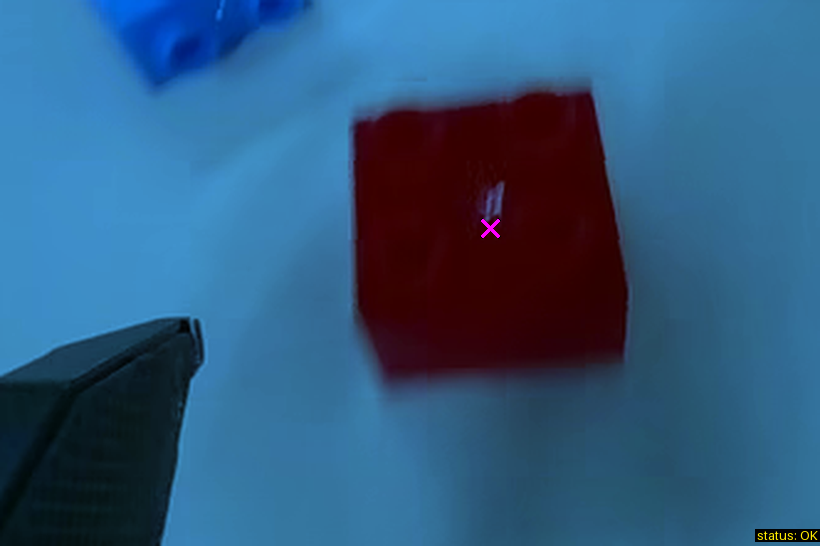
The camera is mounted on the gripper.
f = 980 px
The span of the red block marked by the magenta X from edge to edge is 3 cm.
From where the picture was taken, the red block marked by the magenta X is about 12 cm away.
